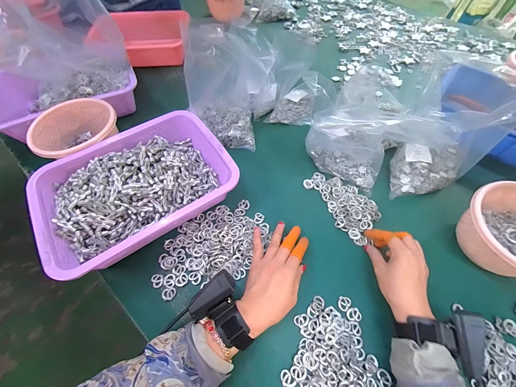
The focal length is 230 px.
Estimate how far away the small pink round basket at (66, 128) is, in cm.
45.5
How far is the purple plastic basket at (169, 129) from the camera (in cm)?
40.8
